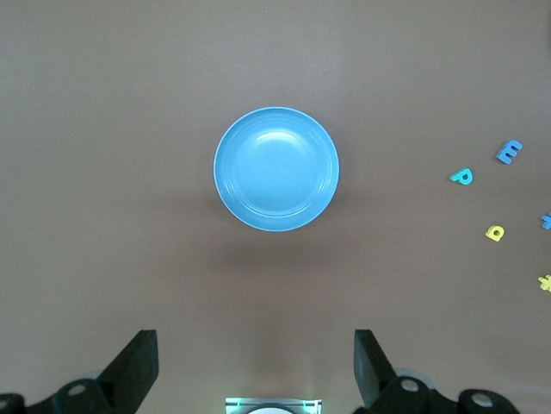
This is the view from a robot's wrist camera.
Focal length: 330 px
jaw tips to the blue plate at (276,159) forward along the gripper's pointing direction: 388 millimetres
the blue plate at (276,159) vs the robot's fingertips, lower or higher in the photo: Higher
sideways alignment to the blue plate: 7 millimetres to the right
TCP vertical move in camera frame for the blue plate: Up
